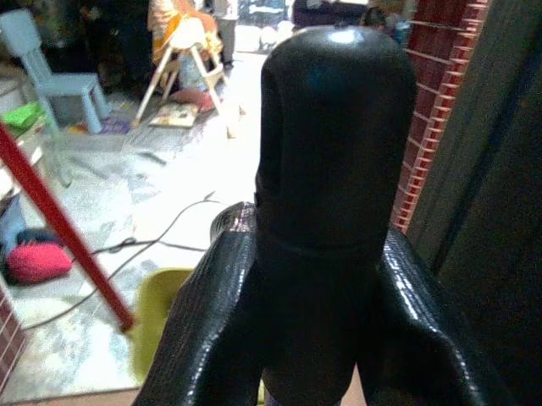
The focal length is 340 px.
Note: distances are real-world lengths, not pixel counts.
Prompt: So how far is the spot at pixel (410, 165) from the spot at pixel (344, 373)?
Response: 68 cm

Prompt: I need the actual distance from the spot at pixel (481, 170) to the spot at pixel (270, 375), not the on-screen one.
Response: 71 cm

Prompt: What distance separates the spot at pixel (493, 177) from the camera?
Response: 65 cm

Prompt: Where along the depth axis is the spot at pixel (344, 373), counting from the camera?
Response: 8 cm

Prompt: Along the viewing direction, how far away is the spot at pixel (481, 170)?
Response: 66 cm

Prompt: From the camera's point of view, is the spot at pixel (270, 375) or the spot at pixel (410, 165) farther away?
Response: the spot at pixel (410, 165)

Prompt: The spot at pixel (352, 333) is how far from the camera?
Response: 7 cm

Prompt: So how far is the spot at pixel (493, 177) from the spot at pixel (320, 304)?
Response: 72 cm

